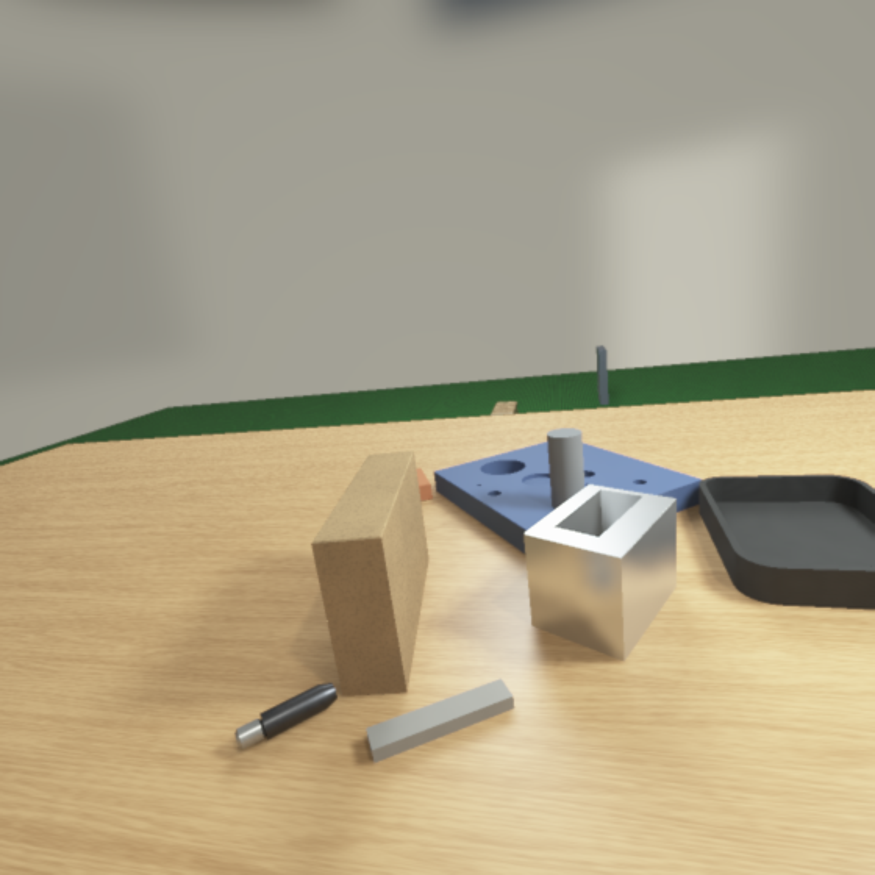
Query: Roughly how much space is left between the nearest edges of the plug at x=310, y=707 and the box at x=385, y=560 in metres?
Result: approx. 0.004 m
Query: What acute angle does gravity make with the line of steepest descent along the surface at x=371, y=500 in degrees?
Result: approx. 90°
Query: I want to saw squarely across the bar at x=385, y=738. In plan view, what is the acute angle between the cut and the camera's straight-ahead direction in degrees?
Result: approx. 19°
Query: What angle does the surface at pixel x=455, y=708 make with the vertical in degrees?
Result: approx. 89°
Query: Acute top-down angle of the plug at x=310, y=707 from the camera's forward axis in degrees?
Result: approx. 60°
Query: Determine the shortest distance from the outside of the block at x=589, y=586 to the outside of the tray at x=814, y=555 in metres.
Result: approx. 0.037 m
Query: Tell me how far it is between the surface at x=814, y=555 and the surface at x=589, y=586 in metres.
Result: approx. 0.198 m
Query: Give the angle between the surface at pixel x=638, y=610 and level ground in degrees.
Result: approx. 90°
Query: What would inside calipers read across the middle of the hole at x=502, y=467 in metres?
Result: approx. 0.050 m
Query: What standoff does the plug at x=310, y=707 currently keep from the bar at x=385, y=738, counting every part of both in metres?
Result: approx. 0.032 m
